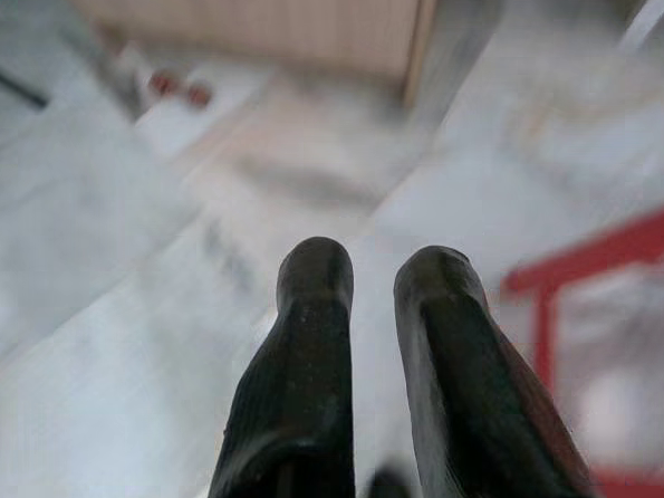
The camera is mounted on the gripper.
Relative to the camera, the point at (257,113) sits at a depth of 83.0 cm.
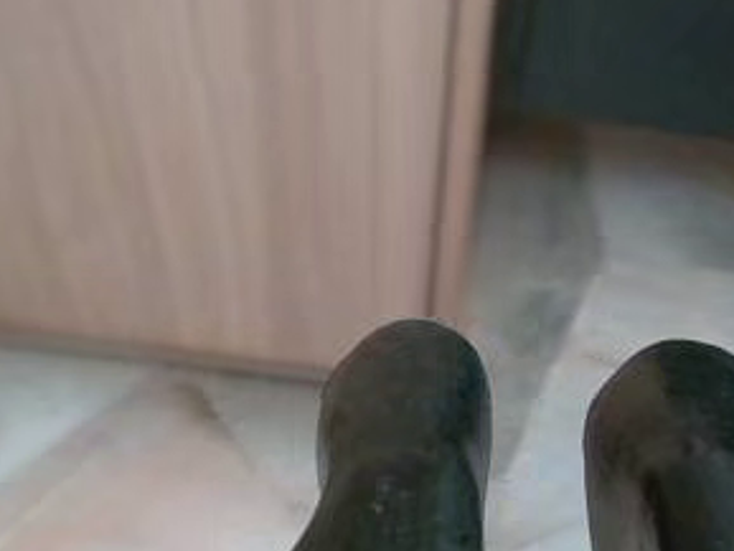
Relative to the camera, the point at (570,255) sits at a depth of 101.4 cm.
